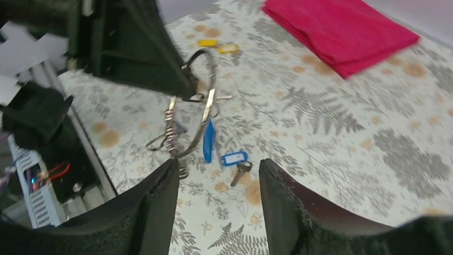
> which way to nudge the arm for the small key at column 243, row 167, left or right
Right.
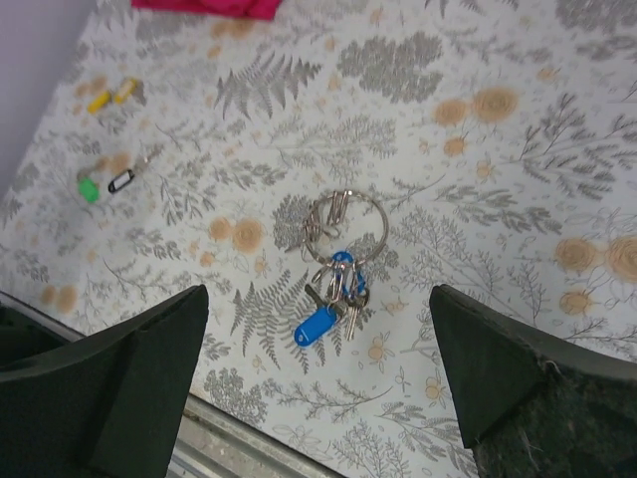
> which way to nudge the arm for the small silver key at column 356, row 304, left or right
Right.
